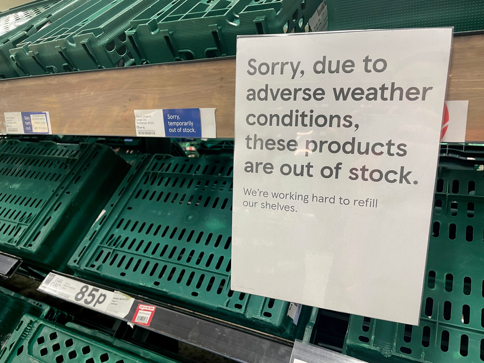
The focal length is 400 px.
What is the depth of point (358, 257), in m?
0.403
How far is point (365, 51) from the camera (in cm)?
37.7
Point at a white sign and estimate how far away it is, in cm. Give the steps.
Position in the image: (338, 168)
Endpoints: (325, 308), (350, 32)
Apparent size = sqrt((350 - 325)^2 + (308 - 32)^2) = 277 px
Actual size: about 27.4 cm
Depth = focal length * actual size / apparent size = 400 * 27.4 / 277 = 39.6 cm
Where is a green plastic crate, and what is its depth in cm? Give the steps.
Position in the image: (178, 243)
Endpoints: (114, 193), (300, 338)
Apparent size = sqrt((300 - 114)^2 + (338 - 193)^2) = 236 px
Actual size: about 41.4 cm
Depth = focal length * actual size / apparent size = 400 * 41.4 / 236 = 70.2 cm
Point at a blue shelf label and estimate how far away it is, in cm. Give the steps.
Position in the image: (28, 122)
Endpoints: (5, 121), (50, 123)
Apparent size = sqrt((50 - 5)^2 + (123 - 121)^2) = 45 px
Actual size: about 7.2 cm
Depth = focal length * actual size / apparent size = 400 * 7.2 / 45 = 64.0 cm
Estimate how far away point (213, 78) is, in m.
0.472
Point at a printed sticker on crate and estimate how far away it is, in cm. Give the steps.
Position in the image: (176, 123)
Endpoints: (134, 123), (215, 123)
Apparent size = 215 - 134 = 81 px
Actual size: about 10.1 cm
Depth = focal length * actual size / apparent size = 400 * 10.1 / 81 = 49.9 cm
